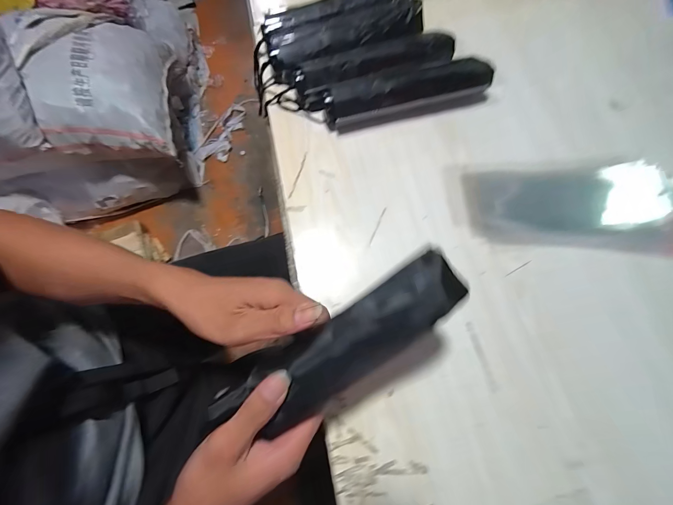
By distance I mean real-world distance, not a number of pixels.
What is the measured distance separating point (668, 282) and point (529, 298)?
0.17m

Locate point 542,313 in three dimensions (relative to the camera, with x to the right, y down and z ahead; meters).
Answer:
(0.246, 0.073, 0.357)

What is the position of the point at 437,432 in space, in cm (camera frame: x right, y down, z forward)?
(10.6, 18.9, 31.5)

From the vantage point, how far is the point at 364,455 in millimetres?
308

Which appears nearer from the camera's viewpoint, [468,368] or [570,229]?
[468,368]

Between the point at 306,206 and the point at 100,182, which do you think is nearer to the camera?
the point at 306,206

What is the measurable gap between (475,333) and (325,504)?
2.664ft

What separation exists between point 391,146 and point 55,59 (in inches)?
39.71

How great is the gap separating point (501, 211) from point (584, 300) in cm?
14.1

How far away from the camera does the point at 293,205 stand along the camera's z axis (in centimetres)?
40.1

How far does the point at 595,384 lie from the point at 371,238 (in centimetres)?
29.7

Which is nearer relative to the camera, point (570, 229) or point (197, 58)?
point (570, 229)

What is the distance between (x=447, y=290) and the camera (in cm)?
23.3

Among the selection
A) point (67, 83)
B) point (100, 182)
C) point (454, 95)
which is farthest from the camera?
point (100, 182)

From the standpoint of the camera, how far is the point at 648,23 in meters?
0.48

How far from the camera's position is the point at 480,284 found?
1.188 feet

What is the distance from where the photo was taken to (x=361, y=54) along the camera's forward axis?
420 millimetres

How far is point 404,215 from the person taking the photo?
15.39 inches

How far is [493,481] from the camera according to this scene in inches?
11.87

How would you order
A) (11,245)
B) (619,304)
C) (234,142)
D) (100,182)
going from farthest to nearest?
(234,142) → (100,182) → (619,304) → (11,245)

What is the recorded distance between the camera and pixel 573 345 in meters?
0.35

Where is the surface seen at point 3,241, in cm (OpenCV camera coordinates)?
(-30.1, -1.0, 27.0)

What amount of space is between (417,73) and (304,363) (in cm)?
40.3
